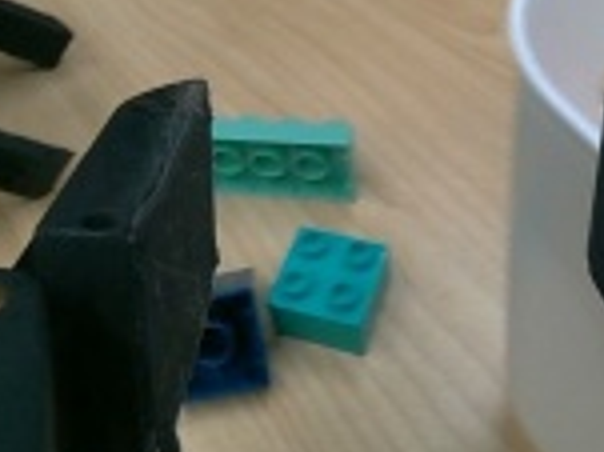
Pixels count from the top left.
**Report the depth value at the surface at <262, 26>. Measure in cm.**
39.3

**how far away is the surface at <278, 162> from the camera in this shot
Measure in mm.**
321

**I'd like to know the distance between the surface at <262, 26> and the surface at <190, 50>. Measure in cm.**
3.5

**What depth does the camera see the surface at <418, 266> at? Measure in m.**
0.304

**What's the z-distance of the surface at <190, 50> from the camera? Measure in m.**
0.390

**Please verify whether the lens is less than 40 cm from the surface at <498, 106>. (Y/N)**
Y.

